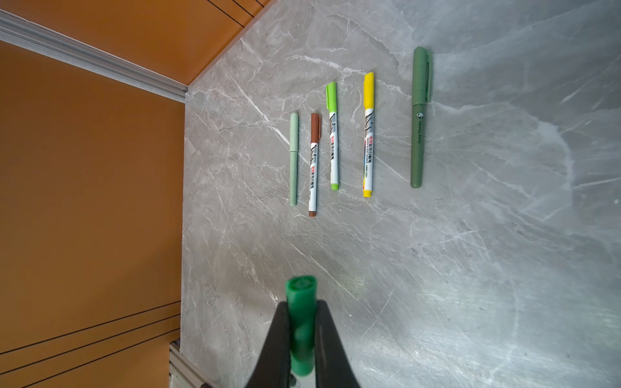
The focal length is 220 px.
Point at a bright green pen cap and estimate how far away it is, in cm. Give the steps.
Location: (331, 88)
Endpoints: (330, 82), (331, 112)
Size in the image = sqrt((331 - 330)**2 + (112 - 82)**2) = 30 px
True size ~ 4.0 cm
Depth = focal length * true size / size in the image = 220 * 4.0 / 30 = 29.3 cm
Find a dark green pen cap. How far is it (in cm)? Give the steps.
Location: (421, 65)
Endpoints: (421, 103), (422, 47)
Size in the image = sqrt((422 - 421)**2 + (103 - 47)**2) = 56 px
True size ~ 5.6 cm
Depth = focal length * true size / size in the image = 220 * 5.6 / 56 = 22.0 cm
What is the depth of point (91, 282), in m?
0.529
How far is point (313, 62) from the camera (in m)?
0.343
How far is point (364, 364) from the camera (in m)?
0.257
